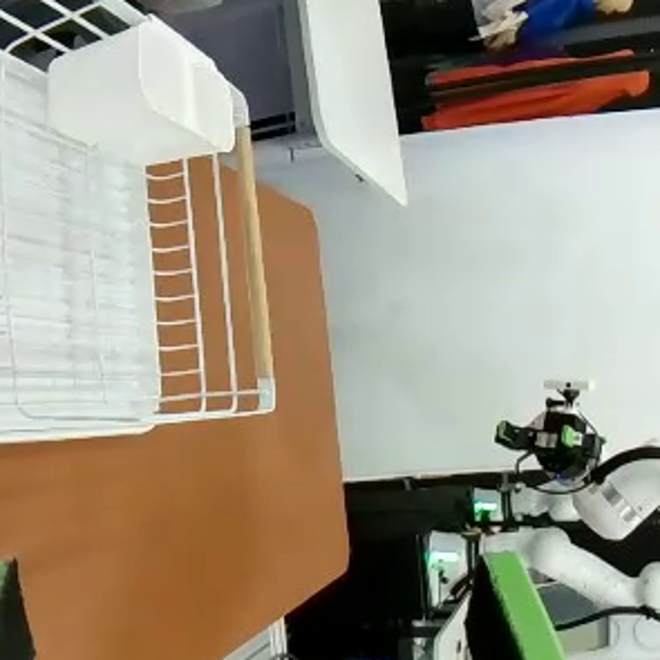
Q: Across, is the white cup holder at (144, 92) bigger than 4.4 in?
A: Yes.
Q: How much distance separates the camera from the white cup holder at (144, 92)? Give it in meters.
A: 0.589 m.
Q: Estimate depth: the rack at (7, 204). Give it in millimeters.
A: 624 mm.
